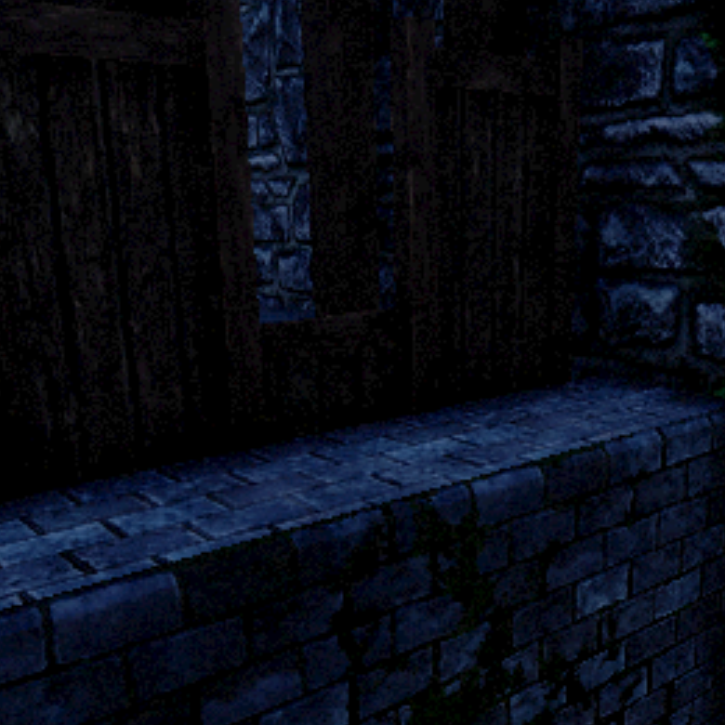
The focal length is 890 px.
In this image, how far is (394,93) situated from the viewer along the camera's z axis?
13.1ft

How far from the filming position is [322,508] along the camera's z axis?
2.93 metres

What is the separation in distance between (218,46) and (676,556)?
2904 millimetres

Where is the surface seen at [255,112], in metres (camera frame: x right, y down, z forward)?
(-0.95, -2.21, 8.43)

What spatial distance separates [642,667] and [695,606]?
1.46 feet

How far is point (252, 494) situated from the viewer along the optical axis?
3098 mm

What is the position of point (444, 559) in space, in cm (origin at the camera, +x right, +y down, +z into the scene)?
(30, 71, 311)

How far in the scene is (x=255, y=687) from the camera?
2.69 m

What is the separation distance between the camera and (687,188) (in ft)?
14.6

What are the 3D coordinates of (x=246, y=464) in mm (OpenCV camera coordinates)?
(-440, 412, 3467)

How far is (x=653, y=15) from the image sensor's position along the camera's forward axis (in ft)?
14.9

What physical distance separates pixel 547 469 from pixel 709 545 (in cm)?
132

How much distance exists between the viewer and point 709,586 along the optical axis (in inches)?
167

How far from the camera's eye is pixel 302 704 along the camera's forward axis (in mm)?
2812

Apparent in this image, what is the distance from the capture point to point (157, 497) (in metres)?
3.10

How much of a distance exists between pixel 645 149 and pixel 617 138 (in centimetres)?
20

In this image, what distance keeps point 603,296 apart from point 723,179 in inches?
37.6

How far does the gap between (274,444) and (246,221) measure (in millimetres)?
909
